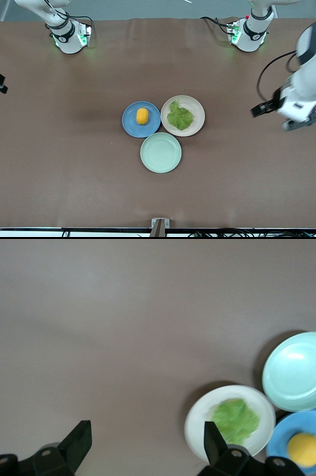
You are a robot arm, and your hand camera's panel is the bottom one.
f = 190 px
left or right to line up w/ the lettuce located at (236, 421)?
Answer:
The lettuce located at (236, 421)? right.
Question for the scene: gripper goes 70 centimeters ahead in its facing direction — is the lettuce located at (236, 421) still beyond it?
Answer:
no
